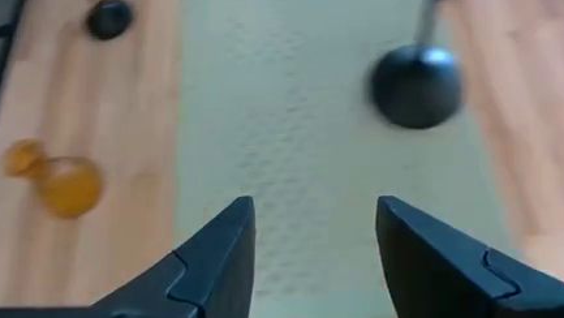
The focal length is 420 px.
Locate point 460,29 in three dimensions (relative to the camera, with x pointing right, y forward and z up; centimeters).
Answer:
(20.6, 48.4, 15.0)

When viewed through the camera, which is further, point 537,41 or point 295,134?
point 537,41

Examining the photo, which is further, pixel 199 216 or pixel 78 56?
pixel 78 56

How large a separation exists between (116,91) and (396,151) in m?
0.370

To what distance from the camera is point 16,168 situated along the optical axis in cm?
39.6

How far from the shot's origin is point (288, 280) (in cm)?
26.9

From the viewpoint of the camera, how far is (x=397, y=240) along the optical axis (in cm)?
9.2

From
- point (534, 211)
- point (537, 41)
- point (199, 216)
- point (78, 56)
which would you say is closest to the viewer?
point (199, 216)

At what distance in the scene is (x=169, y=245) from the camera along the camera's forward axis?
0.433 m

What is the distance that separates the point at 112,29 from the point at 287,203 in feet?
1.310

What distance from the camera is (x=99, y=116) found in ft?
1.670

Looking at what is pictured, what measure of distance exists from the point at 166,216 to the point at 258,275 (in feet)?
0.665

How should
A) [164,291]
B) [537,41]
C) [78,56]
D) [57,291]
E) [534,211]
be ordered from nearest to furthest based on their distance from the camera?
[164,291] < [534,211] < [57,291] < [537,41] < [78,56]

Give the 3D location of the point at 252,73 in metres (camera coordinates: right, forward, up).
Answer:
(-0.024, 0.336, 0.068)

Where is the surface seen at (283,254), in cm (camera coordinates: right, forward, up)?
(0.1, 27.6, -6.2)

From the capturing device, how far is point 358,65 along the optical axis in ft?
1.068

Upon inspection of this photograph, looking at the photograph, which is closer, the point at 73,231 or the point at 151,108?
the point at 73,231

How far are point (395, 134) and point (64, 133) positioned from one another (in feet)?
1.309

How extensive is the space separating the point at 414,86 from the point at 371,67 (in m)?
0.044

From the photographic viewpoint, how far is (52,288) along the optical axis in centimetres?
43.3

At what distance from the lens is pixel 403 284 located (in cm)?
9.0

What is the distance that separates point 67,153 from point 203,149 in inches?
10.39

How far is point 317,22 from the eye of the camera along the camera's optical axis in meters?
0.348
